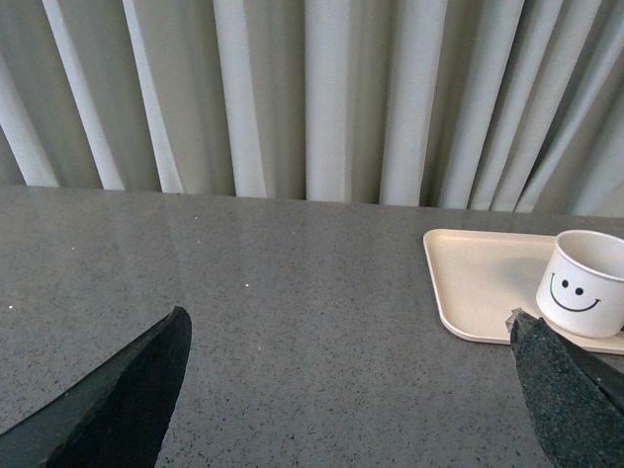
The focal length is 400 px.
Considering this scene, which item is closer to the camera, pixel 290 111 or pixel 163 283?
pixel 163 283

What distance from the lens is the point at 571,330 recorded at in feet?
1.38

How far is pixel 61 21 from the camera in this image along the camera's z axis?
55.5cm

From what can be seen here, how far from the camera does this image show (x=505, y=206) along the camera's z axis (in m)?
0.69

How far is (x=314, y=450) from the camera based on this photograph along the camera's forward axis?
31.0cm

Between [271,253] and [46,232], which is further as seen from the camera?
[46,232]

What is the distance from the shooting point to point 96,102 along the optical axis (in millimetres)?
631

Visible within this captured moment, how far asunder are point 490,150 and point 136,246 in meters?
0.56

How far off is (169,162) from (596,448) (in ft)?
2.29

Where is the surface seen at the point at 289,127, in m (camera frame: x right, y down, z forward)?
(-0.038, -0.179, 0.669)

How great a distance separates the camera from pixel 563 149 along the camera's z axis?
0.61 m

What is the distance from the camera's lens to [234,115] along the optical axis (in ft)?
2.06

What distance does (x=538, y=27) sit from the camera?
513mm

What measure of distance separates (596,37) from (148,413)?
68.7 cm

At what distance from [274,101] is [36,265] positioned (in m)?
0.42

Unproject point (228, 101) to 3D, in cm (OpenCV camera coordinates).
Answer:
(-12.9, -20.7, 61.6)

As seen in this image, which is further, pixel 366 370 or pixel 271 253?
pixel 271 253

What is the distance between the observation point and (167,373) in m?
0.09

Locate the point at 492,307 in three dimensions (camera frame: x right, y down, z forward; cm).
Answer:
(21.4, 8.7, 46.3)

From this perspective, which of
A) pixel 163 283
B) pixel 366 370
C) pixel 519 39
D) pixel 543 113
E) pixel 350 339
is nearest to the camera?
pixel 366 370

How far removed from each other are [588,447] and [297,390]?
0.31m

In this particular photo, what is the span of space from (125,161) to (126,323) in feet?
1.27

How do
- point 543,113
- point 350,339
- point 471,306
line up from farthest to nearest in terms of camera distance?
point 543,113
point 471,306
point 350,339
